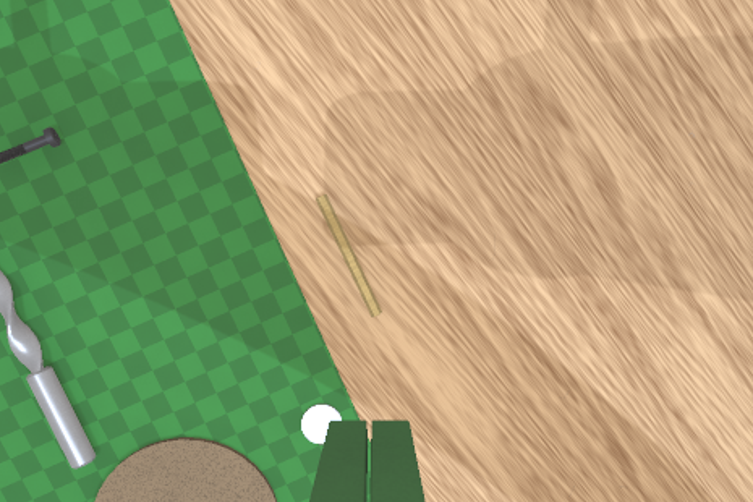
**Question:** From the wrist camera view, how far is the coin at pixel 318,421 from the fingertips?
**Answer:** Approximately 0.216 m.

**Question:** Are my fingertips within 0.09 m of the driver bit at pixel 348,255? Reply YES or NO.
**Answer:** NO

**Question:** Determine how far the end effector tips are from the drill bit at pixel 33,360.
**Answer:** Looks like 0.254 m.

